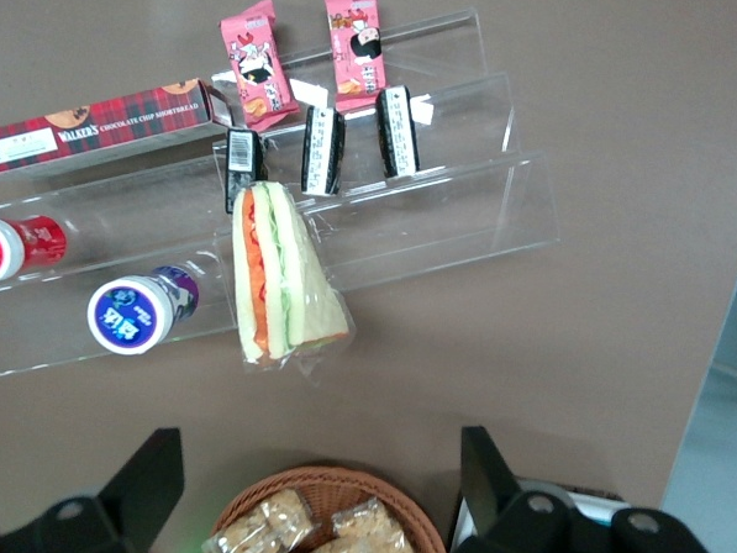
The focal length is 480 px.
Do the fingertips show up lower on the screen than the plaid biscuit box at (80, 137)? yes
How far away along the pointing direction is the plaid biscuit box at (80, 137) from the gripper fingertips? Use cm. 29.6
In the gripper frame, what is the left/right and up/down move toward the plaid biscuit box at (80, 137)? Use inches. left 9.6; up 5.4
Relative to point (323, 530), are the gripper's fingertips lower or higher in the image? higher
